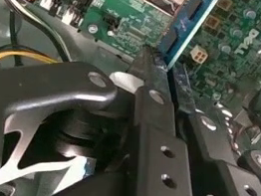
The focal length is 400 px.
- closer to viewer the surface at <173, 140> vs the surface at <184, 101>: The surface at <173, 140>.
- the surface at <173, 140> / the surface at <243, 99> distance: 0.288 metres.
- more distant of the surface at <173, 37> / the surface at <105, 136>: The surface at <173, 37>.
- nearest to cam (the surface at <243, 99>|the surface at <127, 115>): The surface at <127, 115>.
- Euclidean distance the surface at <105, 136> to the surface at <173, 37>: 0.067 metres.
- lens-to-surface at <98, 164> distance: 0.116 metres.
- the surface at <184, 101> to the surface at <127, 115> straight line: 0.026 metres.
